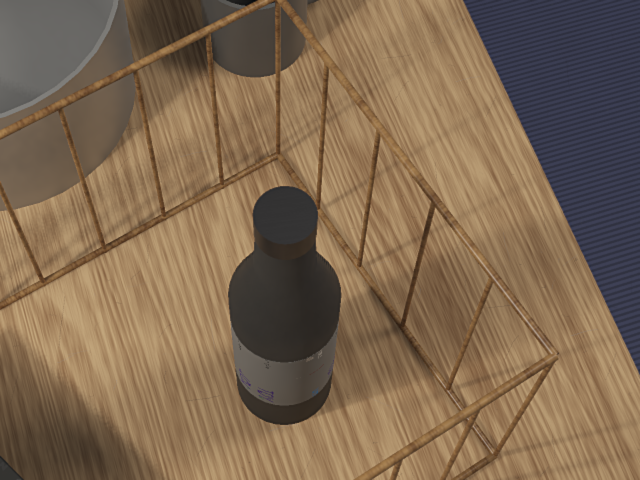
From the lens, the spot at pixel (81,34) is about 85.4 centimeters away.
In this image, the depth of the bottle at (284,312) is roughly 59.3 centimeters.
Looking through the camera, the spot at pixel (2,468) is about 62.0 centimeters away.
